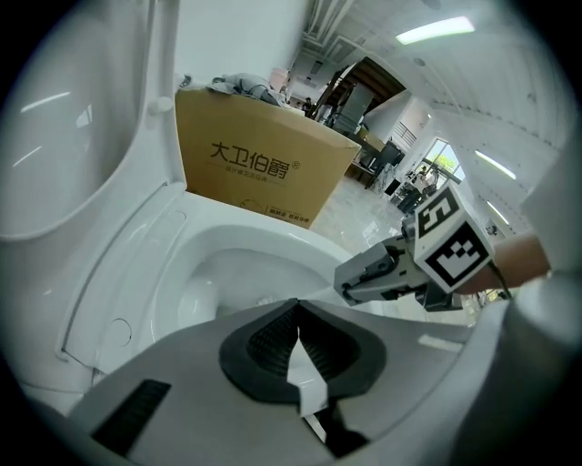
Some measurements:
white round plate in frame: nope
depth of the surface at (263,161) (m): 0.54
